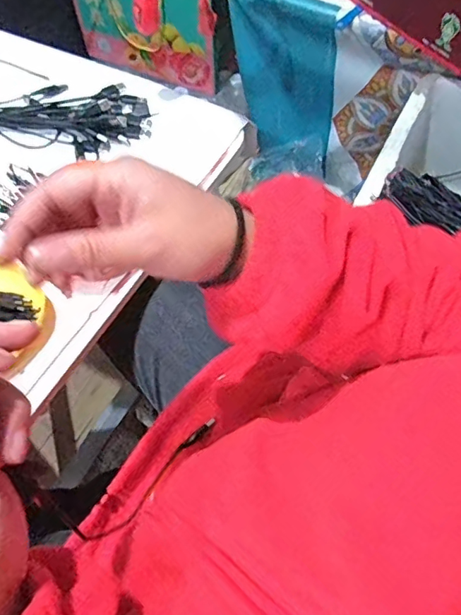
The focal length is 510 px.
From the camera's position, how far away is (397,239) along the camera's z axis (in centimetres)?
33.6

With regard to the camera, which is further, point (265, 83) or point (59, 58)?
point (265, 83)

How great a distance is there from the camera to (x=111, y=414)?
897 mm

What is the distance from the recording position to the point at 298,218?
293 mm

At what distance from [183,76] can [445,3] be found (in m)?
0.594

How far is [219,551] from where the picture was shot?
0.314 m

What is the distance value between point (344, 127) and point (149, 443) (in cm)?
66.6

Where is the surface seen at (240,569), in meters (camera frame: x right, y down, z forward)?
(0.006, 0.142, 0.287)

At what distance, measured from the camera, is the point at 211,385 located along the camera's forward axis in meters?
0.524

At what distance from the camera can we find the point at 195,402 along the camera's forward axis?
52.2 cm

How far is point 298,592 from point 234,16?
0.787m

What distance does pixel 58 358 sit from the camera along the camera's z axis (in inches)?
18.98

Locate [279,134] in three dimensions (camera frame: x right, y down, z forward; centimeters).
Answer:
(9.1, -32.0, 91.5)

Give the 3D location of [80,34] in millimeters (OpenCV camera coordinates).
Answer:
(-326, -592, 1077)

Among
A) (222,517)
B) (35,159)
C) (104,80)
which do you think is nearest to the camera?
(222,517)

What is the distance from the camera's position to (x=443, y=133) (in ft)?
2.601

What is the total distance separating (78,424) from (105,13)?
807mm

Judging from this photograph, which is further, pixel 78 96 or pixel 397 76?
pixel 397 76

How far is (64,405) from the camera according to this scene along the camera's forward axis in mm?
991

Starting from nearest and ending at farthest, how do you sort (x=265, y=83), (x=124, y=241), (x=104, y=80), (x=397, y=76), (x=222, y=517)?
(x=124, y=241), (x=222, y=517), (x=104, y=80), (x=397, y=76), (x=265, y=83)

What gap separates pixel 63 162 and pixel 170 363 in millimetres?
270

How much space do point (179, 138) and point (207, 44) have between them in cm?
46.1

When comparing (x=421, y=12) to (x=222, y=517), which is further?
(x=421, y=12)
